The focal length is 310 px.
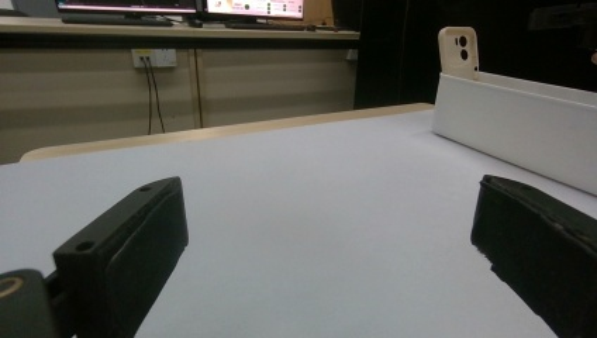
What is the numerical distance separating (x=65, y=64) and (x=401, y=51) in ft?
4.574

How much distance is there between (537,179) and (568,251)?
15.38 inches

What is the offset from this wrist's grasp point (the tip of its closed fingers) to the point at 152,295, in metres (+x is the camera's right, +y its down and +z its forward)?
(-0.045, 0.023, -0.040)

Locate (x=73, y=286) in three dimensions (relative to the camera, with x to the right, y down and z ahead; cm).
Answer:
(-4.1, 2.1, 5.5)

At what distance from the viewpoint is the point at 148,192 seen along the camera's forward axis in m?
0.079

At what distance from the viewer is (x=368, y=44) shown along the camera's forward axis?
4.490 ft

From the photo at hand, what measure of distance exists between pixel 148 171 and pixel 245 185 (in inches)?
4.32

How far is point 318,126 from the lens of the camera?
1.608ft

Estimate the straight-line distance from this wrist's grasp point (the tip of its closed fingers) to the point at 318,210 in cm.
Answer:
17.9

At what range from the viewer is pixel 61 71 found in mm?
1133

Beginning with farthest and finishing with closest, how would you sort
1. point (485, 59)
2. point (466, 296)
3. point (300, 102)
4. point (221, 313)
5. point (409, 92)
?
1. point (300, 102)
2. point (409, 92)
3. point (485, 59)
4. point (466, 296)
5. point (221, 313)

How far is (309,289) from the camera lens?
207mm

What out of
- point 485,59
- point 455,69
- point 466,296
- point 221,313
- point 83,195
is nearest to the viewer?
point 221,313

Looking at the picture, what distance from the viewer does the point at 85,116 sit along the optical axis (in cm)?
123.1

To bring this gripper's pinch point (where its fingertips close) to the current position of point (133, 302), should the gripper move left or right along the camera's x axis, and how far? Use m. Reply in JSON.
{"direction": "left", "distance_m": 0.045}

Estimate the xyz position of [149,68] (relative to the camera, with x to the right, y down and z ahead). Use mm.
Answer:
(-626, -425, 1277)

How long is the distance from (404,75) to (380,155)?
1.198 metres

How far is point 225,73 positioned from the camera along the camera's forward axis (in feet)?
4.850

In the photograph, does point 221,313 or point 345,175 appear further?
point 345,175

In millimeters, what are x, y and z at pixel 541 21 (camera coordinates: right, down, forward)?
(301, -183, 376)

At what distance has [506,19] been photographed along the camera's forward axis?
100.7 centimetres

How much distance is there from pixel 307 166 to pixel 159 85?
3.925 ft

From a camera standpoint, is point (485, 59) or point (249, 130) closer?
point (249, 130)

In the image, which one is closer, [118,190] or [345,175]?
[118,190]

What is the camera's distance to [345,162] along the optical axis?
38.5cm

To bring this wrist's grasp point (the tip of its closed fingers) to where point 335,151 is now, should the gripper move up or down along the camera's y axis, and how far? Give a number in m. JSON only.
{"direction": "up", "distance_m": 0.032}

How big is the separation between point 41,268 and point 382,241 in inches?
9.89
